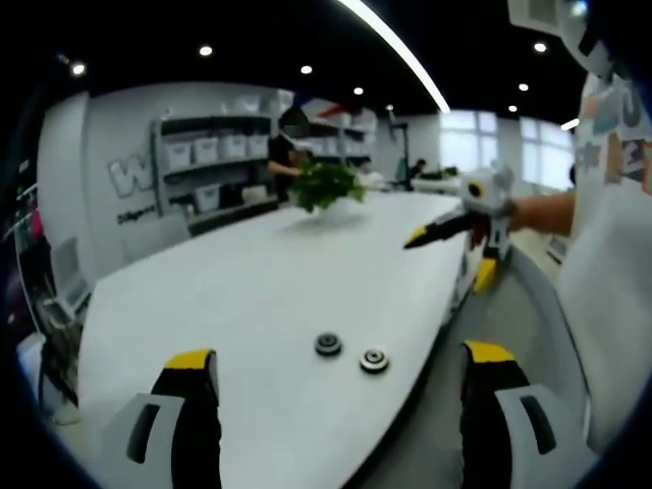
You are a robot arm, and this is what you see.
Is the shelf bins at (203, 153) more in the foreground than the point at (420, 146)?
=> yes
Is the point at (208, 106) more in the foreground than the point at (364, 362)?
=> no
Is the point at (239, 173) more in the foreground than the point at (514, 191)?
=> yes
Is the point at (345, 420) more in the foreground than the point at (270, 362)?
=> yes
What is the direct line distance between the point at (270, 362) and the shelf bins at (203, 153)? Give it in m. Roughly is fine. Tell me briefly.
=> It's about 2.3 meters.
